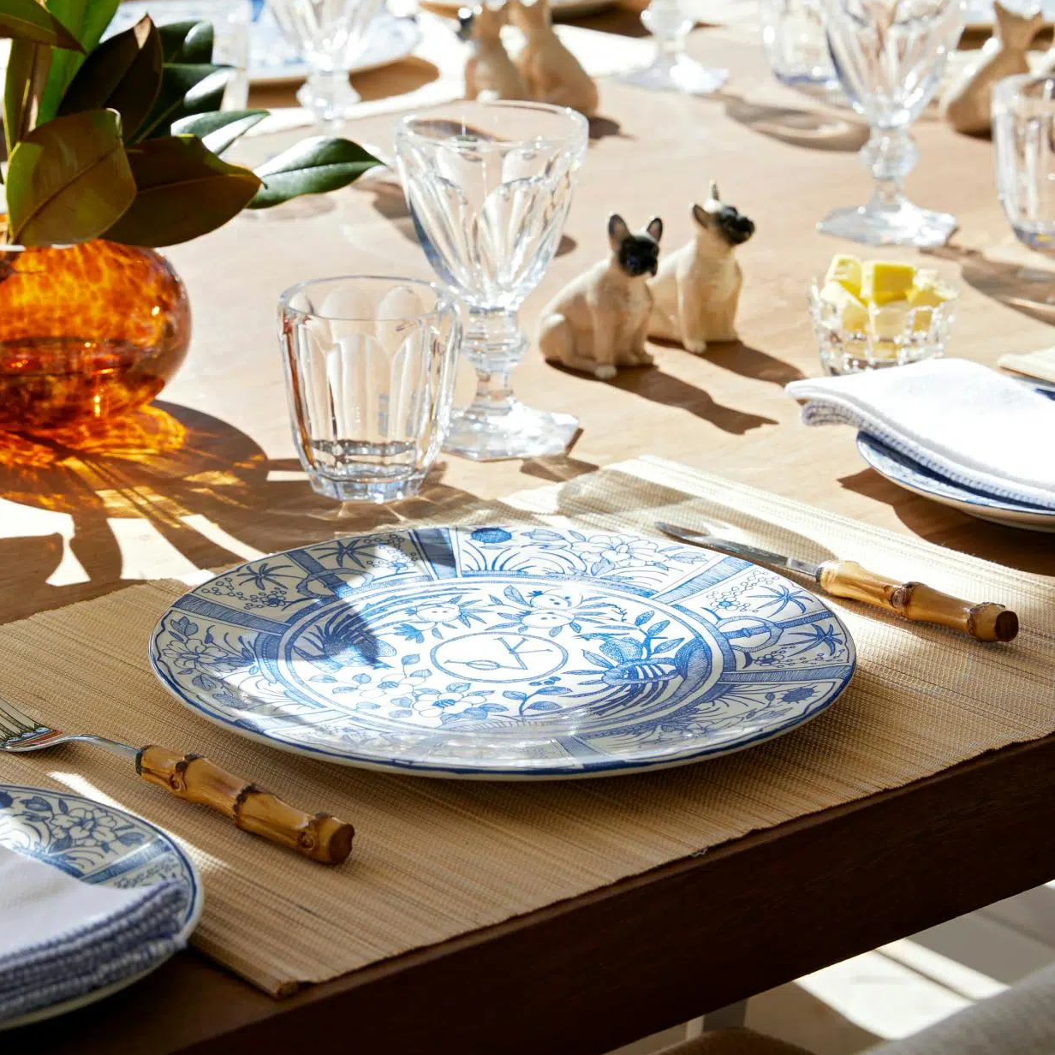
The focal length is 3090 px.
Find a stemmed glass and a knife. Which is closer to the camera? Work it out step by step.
Stemmed glass: pixel (491, 246), depth: about 144.3 cm
Knife: pixel (866, 588), depth: about 124.3 cm
Comparison: 124.3 < 144.3
Closer to the camera: knife
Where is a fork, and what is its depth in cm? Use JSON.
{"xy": [152, 768], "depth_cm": 111.0}
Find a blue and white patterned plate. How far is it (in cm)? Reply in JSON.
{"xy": [502, 652], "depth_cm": 119.6}
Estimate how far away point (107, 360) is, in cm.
144.4
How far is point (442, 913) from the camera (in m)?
1.04
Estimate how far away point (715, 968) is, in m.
1.08
